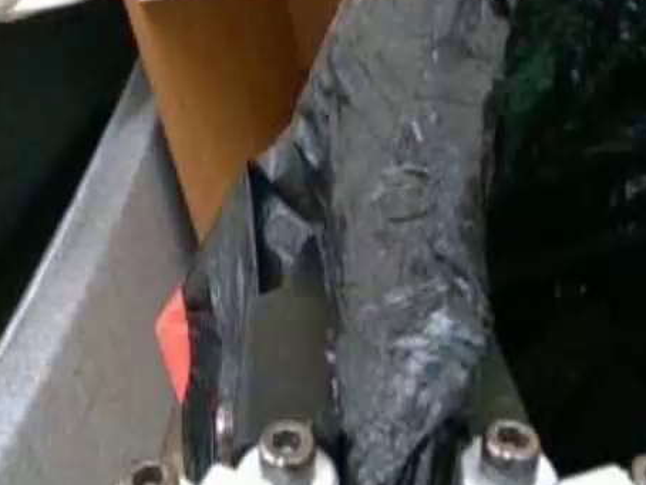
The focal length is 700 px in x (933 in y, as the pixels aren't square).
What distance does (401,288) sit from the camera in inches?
4.04

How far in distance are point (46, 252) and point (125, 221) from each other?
6.9 cm

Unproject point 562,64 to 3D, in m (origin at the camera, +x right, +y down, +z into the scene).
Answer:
(0.062, -0.034, 0.184)

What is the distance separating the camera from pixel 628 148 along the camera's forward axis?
0.651 feet

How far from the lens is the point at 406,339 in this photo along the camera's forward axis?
3.91 inches

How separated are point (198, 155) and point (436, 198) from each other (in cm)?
55.2

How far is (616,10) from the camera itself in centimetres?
18.1

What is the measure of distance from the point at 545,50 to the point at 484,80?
0.068m

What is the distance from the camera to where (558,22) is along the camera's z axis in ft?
0.579

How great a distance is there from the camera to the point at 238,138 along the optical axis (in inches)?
27.89

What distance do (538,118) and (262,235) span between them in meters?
0.090

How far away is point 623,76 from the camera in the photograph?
0.190 m

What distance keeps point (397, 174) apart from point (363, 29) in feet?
0.091

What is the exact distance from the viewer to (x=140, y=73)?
2.237 feet

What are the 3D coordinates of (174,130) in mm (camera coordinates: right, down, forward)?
(-131, -73, 605)

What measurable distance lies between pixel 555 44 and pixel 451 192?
0.087 metres

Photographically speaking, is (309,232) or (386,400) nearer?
(386,400)

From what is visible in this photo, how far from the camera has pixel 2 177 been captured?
1.620ft

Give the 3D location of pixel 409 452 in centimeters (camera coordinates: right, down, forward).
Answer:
(1.1, 2.1, 9.3)
